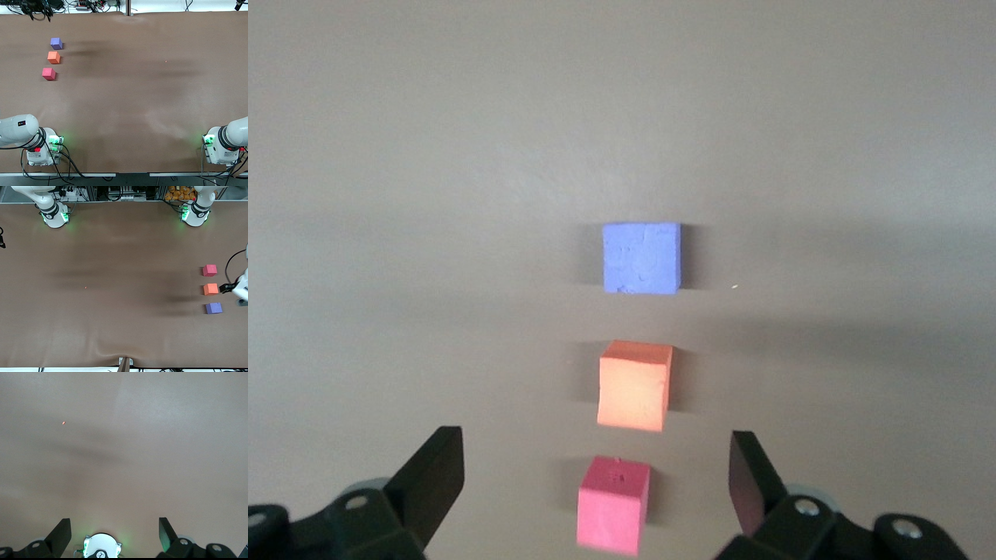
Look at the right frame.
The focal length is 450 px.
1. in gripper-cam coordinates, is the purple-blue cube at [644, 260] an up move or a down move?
Direction: up.
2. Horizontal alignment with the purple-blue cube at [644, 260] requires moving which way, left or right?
The answer is right.
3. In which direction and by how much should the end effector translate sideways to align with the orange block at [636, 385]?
Approximately 1.9 centimeters right.
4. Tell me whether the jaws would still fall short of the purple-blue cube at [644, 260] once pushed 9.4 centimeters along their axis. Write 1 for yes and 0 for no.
1
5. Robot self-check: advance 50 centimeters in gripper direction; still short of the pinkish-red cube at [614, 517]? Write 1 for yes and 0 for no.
0
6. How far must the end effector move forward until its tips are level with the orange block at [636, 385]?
Estimated 20.4 centimeters.
